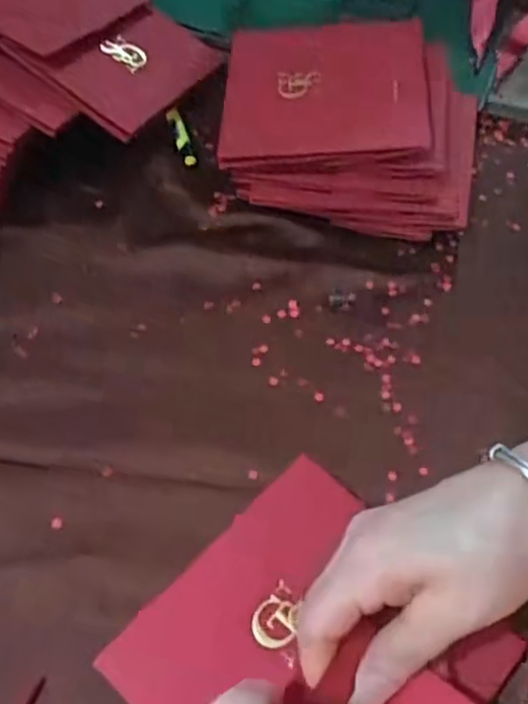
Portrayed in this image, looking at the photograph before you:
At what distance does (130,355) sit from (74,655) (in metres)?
0.17

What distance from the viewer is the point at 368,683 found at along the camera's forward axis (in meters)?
0.26

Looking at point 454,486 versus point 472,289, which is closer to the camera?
point 454,486

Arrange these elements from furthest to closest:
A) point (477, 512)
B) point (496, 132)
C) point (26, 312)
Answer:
point (496, 132)
point (26, 312)
point (477, 512)

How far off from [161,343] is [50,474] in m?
0.10

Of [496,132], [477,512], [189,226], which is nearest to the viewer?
[477,512]

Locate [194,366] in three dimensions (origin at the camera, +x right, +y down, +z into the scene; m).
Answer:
(-0.042, 0.009, 0.429)

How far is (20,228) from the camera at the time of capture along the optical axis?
1.548 ft

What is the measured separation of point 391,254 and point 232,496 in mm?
206

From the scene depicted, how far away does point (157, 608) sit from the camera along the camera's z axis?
1.052 feet

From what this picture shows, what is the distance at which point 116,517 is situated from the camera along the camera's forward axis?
1.222 ft

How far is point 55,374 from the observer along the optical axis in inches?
16.71

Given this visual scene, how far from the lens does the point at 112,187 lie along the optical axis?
48.7 cm

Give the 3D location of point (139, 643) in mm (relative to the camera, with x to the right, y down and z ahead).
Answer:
(-55, 130, 310)

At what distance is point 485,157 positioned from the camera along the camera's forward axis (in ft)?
1.75

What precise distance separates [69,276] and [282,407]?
0.16 meters

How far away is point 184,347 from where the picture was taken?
43.5 cm

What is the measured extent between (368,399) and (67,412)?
0.582ft

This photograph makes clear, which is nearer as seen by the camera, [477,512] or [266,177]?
[477,512]

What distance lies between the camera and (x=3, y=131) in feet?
1.55

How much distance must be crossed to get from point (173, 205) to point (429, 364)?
0.667 feet

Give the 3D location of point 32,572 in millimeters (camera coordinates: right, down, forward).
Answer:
(-117, 112, 356)

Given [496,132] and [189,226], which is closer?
[189,226]
